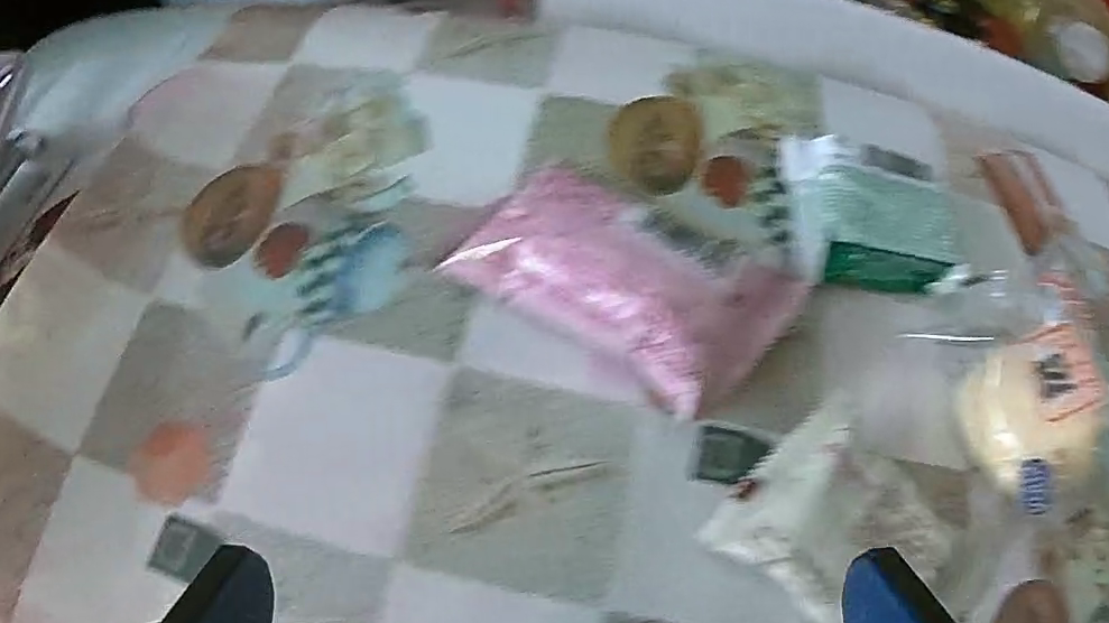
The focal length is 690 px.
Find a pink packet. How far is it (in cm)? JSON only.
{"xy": [690, 308], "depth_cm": 19.8}
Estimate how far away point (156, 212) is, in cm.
24.6
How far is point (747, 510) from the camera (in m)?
0.194
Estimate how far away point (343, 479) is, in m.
0.203
